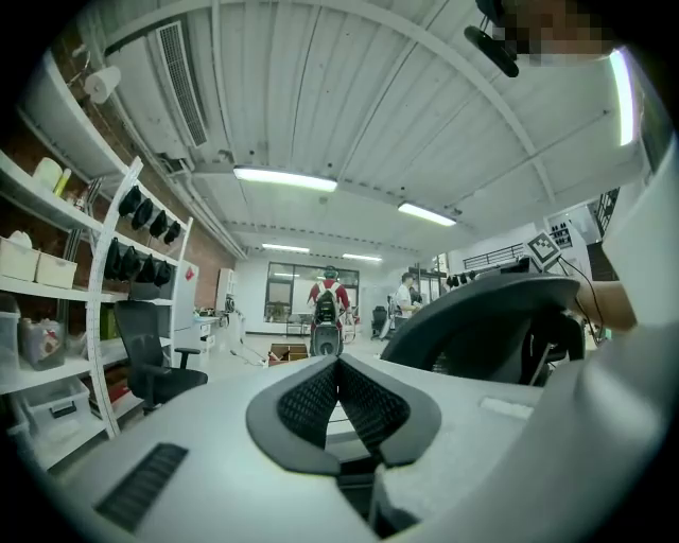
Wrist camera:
Operator: Please give distance of the point at 347,175 from the point at 361,243. (in m) Reply in plain English.
Robot: ~2.59m
Operator: please estimate depth for the point at 347,175
(in m) Reply in plain English.
Robot: About 2.15m.
Operator: Of the point at 298,331 and the point at 268,152, which sits deeper in the scene? Reply in plain English.
Robot: The point at 298,331 is further.
Operator: Which has the larger distance to the camera, the point at 340,307 or the point at 455,231? Reply in plain English.
Robot: The point at 455,231.
